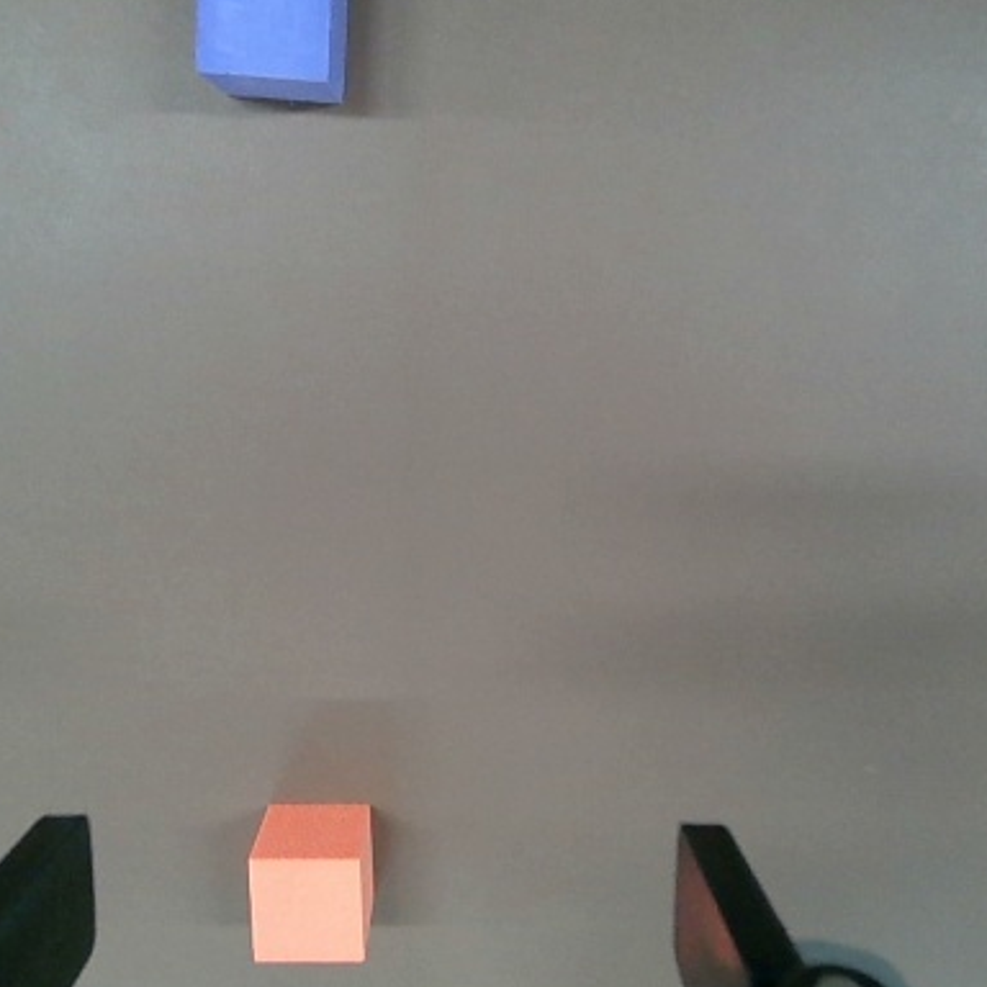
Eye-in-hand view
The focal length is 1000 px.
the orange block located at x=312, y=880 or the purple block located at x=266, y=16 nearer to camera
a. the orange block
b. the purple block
b.
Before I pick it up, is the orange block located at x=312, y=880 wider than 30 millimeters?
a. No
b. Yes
b.
